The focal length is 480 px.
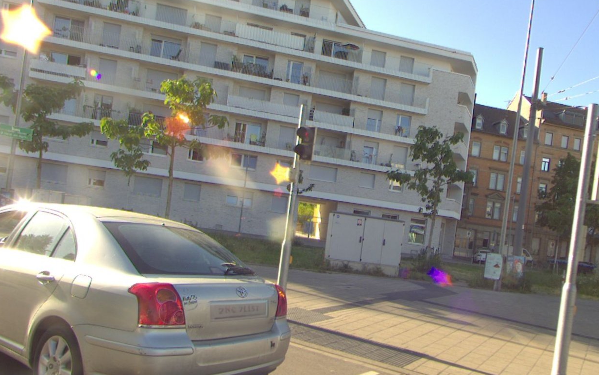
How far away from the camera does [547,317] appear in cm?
1140

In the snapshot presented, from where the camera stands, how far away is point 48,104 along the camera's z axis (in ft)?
71.4

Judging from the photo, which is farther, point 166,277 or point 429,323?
point 429,323

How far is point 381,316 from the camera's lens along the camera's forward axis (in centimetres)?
908

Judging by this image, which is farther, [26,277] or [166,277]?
[26,277]

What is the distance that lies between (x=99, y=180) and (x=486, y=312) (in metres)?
36.1

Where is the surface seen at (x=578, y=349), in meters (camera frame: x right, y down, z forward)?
(4.97, 2.76, 7.96)

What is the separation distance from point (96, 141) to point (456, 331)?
3750 centimetres

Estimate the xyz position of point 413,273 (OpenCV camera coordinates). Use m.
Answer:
(4.63, 3.30, 18.84)

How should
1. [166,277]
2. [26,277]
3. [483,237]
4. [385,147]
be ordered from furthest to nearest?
1. [483,237]
2. [385,147]
3. [26,277]
4. [166,277]

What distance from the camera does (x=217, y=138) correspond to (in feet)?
135

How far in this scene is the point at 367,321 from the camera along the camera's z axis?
8464 mm

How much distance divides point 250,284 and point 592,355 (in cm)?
700

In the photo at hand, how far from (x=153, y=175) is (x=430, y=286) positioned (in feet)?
98.7

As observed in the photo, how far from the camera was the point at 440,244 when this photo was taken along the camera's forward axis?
47077 mm

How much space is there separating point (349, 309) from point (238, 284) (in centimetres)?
619

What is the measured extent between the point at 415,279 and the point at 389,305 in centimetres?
624

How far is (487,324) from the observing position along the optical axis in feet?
30.9

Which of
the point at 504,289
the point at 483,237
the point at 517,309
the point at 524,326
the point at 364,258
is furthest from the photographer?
the point at 483,237

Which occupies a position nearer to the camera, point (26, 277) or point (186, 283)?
point (186, 283)

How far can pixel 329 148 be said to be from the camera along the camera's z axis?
41.8 metres

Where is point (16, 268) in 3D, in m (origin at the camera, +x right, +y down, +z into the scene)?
(-2.35, 0.66, 4.16)

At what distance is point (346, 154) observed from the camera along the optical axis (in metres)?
42.5
